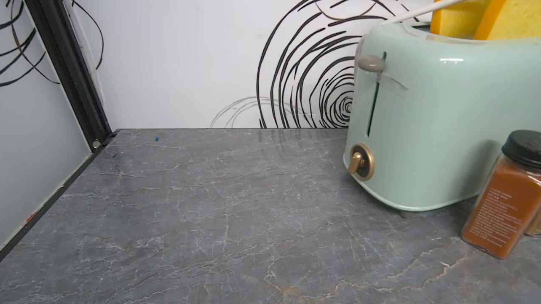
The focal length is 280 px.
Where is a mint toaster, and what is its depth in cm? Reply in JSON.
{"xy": [445, 93], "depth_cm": 22.8}
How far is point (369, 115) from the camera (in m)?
0.28
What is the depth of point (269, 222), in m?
0.30
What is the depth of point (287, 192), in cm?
33.6
